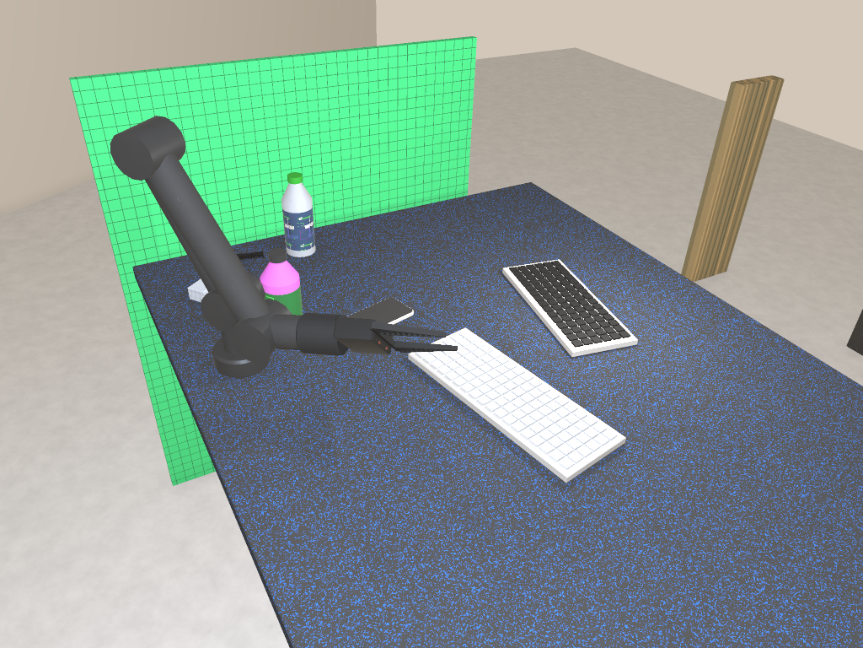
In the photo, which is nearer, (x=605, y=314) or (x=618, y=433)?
(x=618, y=433)

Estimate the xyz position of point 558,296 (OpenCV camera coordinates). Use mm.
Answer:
(243, -52, 1364)

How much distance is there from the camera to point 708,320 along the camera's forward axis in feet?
4.401

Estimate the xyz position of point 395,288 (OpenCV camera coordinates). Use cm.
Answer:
(-7.1, -7.1, 140.5)

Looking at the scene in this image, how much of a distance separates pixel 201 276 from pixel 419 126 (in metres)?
1.062

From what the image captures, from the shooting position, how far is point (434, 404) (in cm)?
112.0

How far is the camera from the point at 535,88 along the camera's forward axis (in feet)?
19.172

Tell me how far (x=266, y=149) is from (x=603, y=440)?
117.9 centimetres

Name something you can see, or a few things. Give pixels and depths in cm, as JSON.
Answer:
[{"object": "keyboard", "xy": [569, 308], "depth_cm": 133.0}]

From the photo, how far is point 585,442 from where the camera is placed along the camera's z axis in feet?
3.399

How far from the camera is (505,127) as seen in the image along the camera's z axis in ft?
16.464

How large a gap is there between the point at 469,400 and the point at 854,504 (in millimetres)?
552

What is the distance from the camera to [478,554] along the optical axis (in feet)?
2.911

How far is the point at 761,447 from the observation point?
3.479ft

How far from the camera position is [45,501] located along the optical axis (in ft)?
7.000

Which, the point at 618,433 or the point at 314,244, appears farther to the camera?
the point at 314,244

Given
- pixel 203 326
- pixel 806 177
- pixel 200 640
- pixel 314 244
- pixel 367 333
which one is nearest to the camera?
pixel 367 333

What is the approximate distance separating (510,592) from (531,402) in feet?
1.087
